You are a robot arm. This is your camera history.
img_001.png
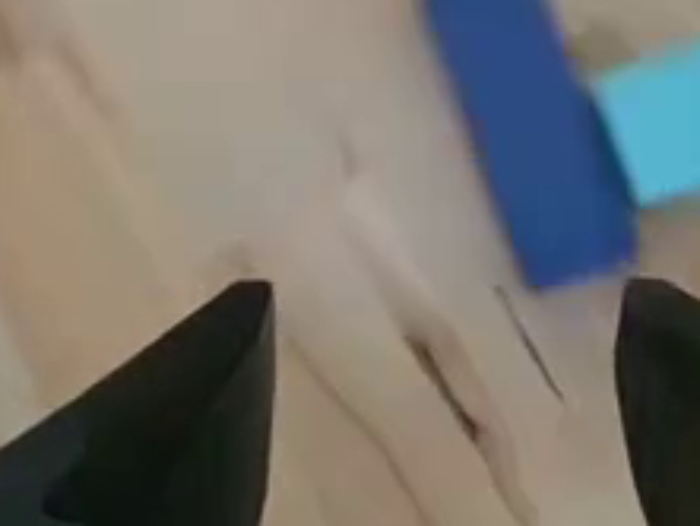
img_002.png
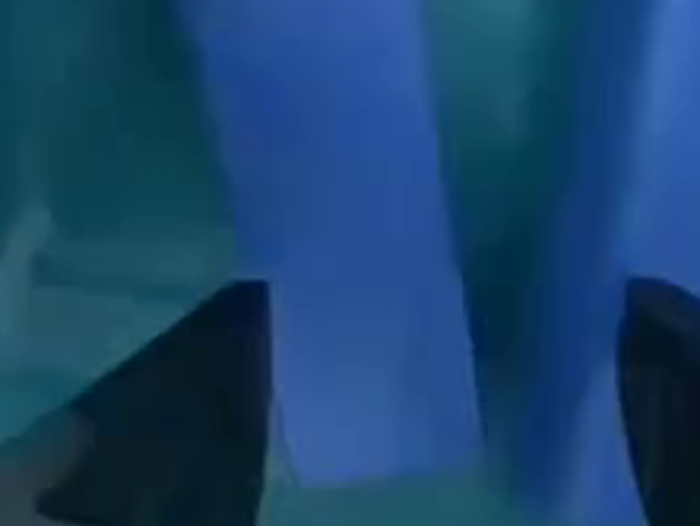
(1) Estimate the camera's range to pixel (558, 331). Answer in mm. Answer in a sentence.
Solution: From the look of it, pixel (558, 331) is 133 millimeters from the camera.
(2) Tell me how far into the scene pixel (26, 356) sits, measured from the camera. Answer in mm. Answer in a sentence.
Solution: The camera is separated from pixel (26, 356) by 137 millimeters.
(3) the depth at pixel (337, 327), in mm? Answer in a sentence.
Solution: The depth at pixel (337, 327) is 117 millimeters.
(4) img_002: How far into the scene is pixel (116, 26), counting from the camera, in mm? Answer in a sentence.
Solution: The distance between the lens and pixel (116, 26) is 122 millimeters.
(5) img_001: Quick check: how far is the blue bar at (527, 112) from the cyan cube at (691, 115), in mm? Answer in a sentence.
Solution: The blue bar at (527, 112) and the cyan cube at (691, 115) sit about 36 millimeters from each other.
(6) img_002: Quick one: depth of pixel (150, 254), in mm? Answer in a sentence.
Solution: Relative to the camera, pixel (150, 254) sits at a depth of 134 millimeters.
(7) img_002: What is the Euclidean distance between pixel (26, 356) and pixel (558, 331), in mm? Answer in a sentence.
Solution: From pixel (26, 356) to pixel (558, 331) it is 70 millimeters.
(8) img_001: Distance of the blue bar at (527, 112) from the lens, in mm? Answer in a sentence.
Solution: From the look of it, the blue bar at (527, 112) is 228 millimeters from the camera.
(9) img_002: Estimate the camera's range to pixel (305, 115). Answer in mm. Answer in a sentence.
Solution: The depth of pixel (305, 115) is 108 millimeters.
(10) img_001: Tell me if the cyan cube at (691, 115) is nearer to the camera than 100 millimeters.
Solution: no
